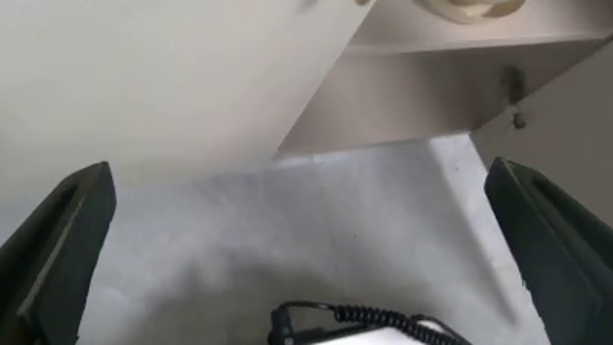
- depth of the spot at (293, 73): 490 millimeters.
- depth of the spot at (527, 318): 934 millimeters.
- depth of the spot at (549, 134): 741 millimeters.
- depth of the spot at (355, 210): 873 millimeters.
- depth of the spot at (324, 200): 857 millimeters.
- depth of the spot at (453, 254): 917 millimeters.
